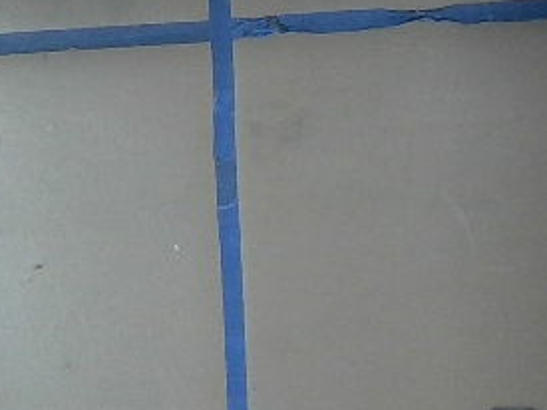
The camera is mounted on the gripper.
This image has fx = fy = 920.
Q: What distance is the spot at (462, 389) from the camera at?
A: 0.49 meters
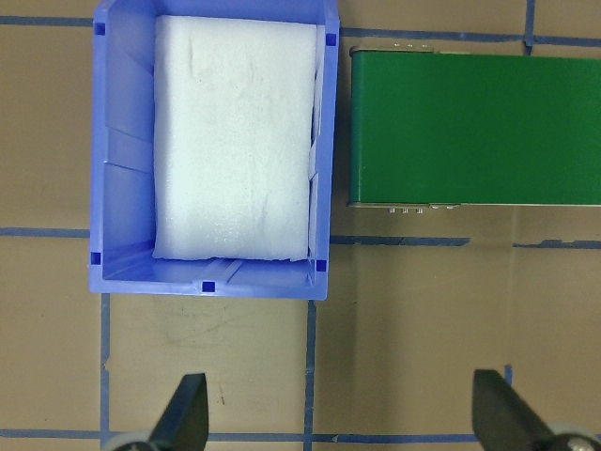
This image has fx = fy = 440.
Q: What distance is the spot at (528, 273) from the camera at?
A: 0.53 meters
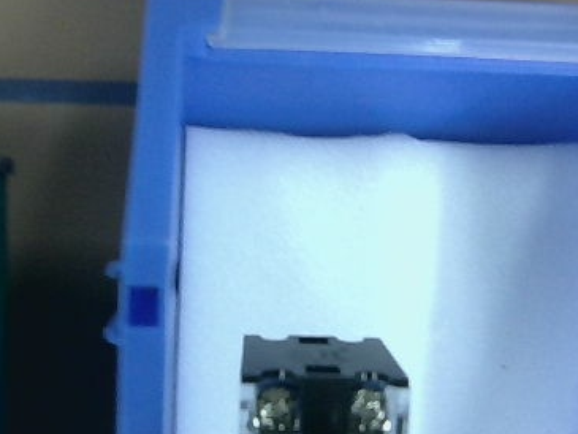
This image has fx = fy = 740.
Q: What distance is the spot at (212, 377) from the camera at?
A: 0.28 meters
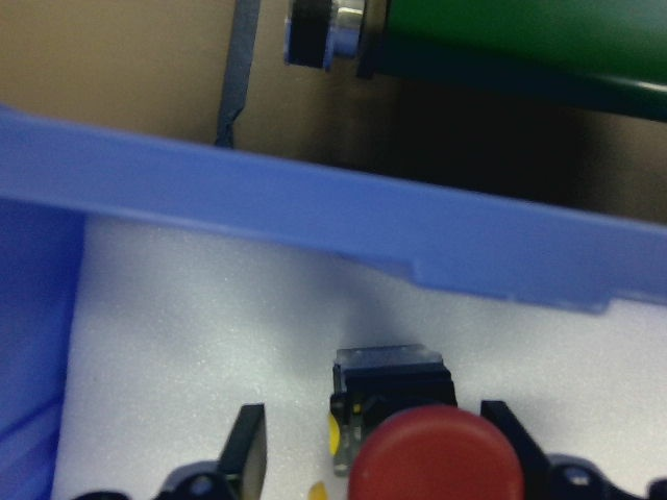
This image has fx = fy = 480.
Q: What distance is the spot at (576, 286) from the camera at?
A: 0.07 meters
